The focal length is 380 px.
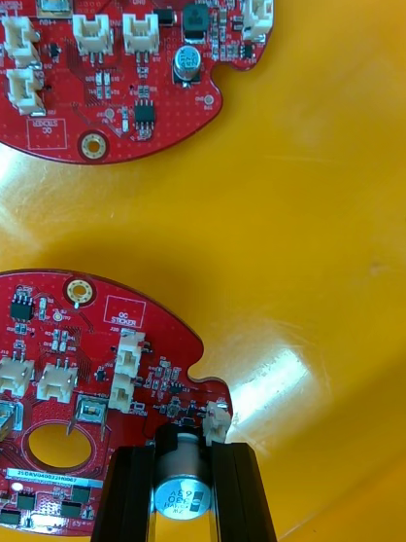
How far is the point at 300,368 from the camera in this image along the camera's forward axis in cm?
13.9

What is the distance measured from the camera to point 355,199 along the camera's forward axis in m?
0.12

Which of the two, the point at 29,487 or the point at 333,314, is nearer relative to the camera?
the point at 29,487

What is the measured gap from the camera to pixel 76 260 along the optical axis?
118mm

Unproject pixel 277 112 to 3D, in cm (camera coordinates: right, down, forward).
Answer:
(2.1, -4.6, 11.2)

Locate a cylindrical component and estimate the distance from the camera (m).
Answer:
[183,485], 0.090 m

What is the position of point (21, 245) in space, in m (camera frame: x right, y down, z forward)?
(-0.056, -0.008, 0.114)

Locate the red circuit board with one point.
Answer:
(88, 382)

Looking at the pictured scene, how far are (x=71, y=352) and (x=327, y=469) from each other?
0.389ft

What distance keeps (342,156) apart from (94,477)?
0.12 m

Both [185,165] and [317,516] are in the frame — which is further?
[317,516]

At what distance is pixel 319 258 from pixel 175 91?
0.07 meters

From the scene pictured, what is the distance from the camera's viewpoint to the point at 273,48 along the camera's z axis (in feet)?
0.35

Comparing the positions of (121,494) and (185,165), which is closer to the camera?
(121,494)

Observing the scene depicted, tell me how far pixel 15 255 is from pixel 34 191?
0.069ft

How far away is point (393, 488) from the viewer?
15.4 centimetres

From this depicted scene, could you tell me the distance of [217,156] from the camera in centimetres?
11.3

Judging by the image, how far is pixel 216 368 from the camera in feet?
0.44

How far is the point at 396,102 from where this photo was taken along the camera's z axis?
11.5 centimetres
